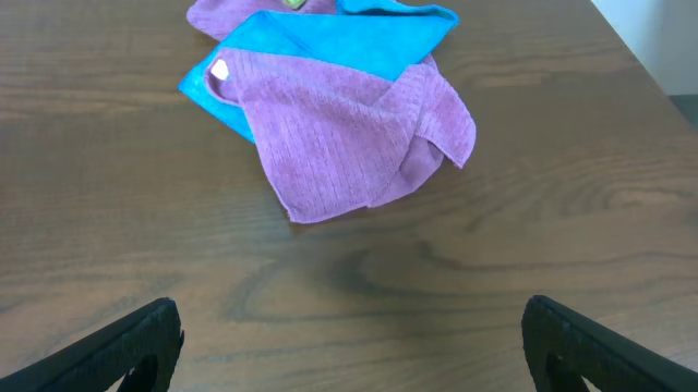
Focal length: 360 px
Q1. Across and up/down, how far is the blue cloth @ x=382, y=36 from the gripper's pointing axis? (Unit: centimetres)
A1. right 3.7 centimetres / up 6.8 centimetres

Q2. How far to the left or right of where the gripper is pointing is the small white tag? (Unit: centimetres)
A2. left 13.3 centimetres

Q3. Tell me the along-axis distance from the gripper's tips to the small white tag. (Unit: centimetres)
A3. about 31.2 centimetres

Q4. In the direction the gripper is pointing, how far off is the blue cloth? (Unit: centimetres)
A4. about 35.2 centimetres

